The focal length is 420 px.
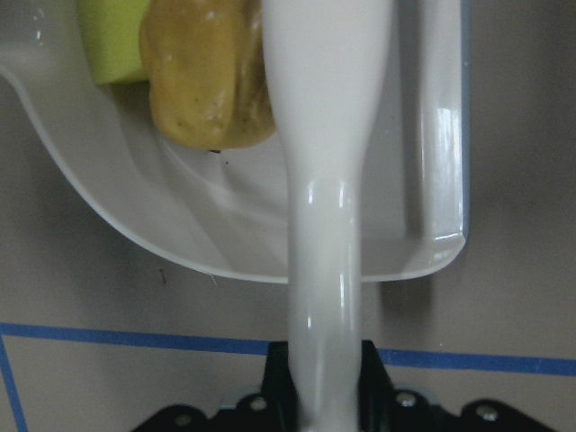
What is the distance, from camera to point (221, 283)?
9.20 inches

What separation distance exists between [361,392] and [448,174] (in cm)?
10.9

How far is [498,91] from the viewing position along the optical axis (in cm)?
17.8

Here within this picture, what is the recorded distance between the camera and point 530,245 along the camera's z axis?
0.638ft

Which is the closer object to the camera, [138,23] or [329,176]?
[329,176]

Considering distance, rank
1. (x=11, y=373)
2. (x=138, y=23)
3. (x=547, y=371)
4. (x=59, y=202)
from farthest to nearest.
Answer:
(x=11, y=373) → (x=59, y=202) → (x=547, y=371) → (x=138, y=23)

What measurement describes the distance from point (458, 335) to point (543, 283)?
48 mm

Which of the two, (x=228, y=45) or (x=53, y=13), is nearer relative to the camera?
(x=228, y=45)

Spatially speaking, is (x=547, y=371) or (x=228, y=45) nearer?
(x=228, y=45)

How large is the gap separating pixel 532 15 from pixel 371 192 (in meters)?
0.10

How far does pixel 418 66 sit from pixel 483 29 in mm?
29

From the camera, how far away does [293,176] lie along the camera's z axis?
0.438 feet

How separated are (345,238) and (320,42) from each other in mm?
60

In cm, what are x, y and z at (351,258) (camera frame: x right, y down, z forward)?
(2.0, 1.3, 13.3)

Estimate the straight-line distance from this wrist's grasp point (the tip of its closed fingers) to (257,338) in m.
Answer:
0.09

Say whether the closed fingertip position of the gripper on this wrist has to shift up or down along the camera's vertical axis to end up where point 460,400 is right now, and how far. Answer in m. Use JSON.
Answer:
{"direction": "down", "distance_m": 0.041}

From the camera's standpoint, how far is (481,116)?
18.3 cm

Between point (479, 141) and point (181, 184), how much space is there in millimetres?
147

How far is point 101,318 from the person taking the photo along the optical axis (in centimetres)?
25.9

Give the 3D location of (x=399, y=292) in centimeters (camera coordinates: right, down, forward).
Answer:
(5.6, 3.9, 21.4)

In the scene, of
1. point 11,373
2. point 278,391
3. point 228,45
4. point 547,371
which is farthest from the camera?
point 11,373

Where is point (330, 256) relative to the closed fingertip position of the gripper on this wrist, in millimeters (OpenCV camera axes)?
(1, -45, -29)

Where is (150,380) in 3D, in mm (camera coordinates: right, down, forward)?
(-88, 103, 265)

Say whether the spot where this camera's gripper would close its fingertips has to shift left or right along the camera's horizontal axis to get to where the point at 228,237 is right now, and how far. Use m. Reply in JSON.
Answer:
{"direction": "left", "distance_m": 0.045}

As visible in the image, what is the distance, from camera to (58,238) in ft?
0.81

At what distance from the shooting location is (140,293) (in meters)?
0.25

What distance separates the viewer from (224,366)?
25.0cm
